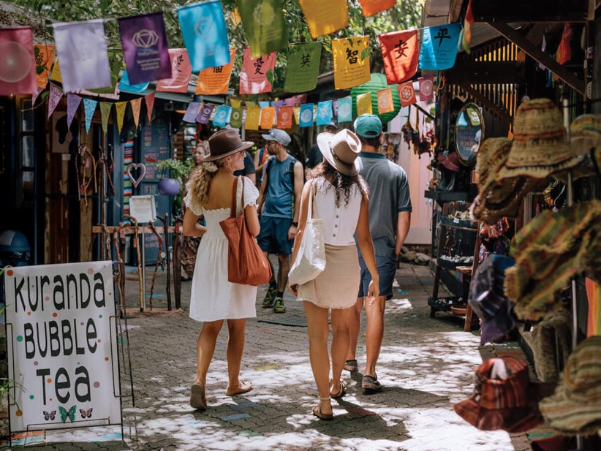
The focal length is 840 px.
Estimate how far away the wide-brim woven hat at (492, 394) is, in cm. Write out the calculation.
Opposite edges: (453, 406), (538, 406)
Actual span ≈ 30.7 cm
Apparent span = 538 − 453 = 85 px
Depth = focal length × actual span ÷ apparent span = 840 × 30.7 ÷ 85 = 303.4 cm
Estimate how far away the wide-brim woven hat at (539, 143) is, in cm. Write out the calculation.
Opposite edges: (505, 160), (580, 160)
Actual span ≈ 26.8 cm
Apparent span = 580 − 505 = 75 px
Depth = focal length × actual span ÷ apparent span = 840 × 26.8 ÷ 75 = 300.2 cm
